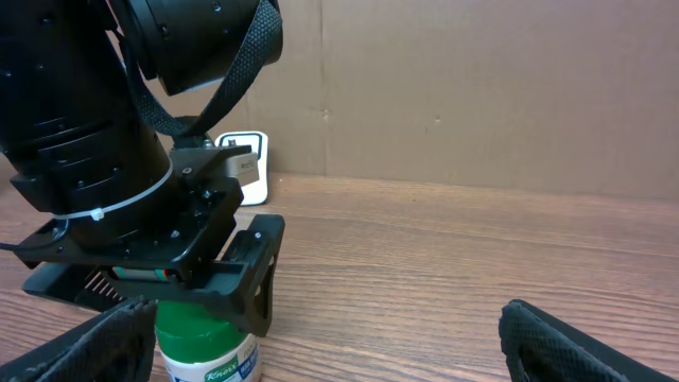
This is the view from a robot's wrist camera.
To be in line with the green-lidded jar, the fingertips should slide 7.8 centimeters to the left.
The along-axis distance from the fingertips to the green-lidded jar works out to 7.9 centimeters.
